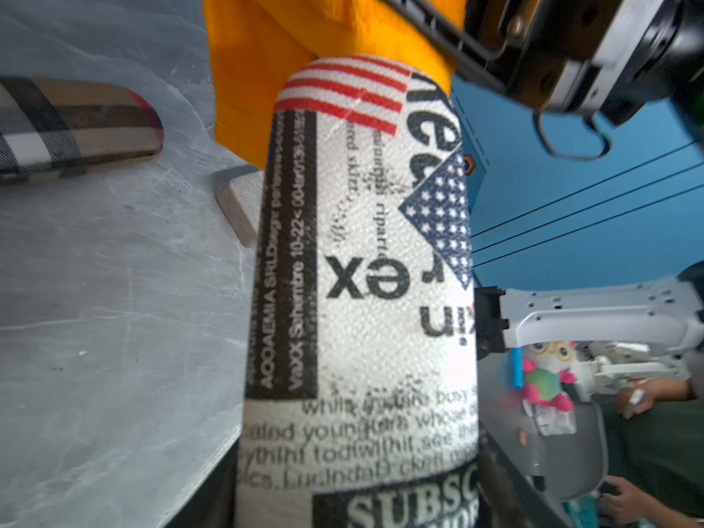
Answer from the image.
The scene depth at the spot at pixel (287, 483) is 7 cm.
Between the spot at pixel (537, 412) and the spot at pixel (454, 165), the object deeper in the scene is the spot at pixel (537, 412).
Relative to the camera, the spot at pixel (119, 465) is deeper than the spot at pixel (308, 481) by 15 cm.
